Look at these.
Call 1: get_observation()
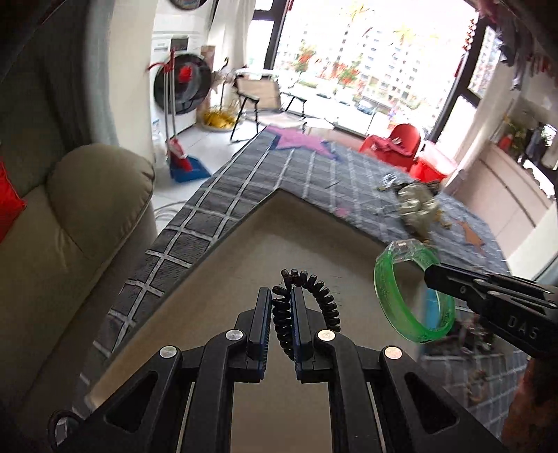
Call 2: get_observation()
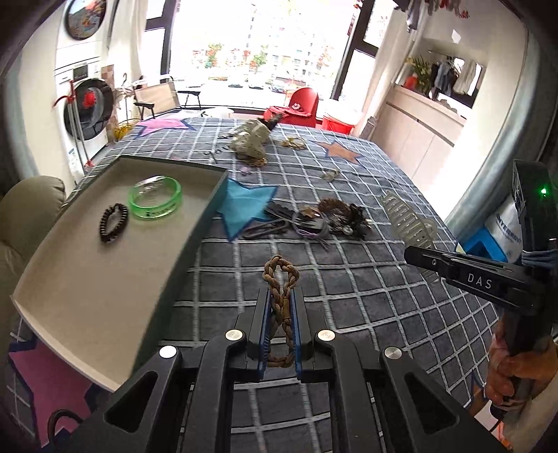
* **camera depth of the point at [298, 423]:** 13cm
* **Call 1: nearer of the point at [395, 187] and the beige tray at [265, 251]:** The beige tray at [265, 251]
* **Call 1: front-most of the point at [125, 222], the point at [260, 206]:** The point at [260, 206]
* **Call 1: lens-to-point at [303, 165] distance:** 37cm
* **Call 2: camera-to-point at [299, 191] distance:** 34cm
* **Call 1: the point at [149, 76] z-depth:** 64cm
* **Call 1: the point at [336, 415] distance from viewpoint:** 4cm
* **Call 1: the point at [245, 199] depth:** 28cm
